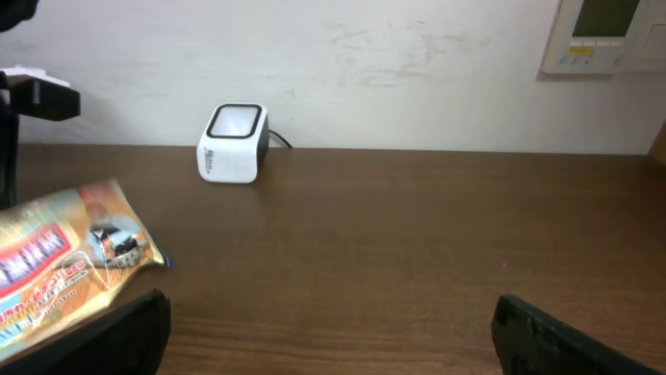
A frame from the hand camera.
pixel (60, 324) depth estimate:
0.280 m
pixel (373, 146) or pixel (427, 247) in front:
pixel (427, 247)
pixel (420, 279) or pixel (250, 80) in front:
pixel (420, 279)
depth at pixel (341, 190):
0.495 m
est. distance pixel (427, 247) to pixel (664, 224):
0.320 m
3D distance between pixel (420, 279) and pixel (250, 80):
0.436 m
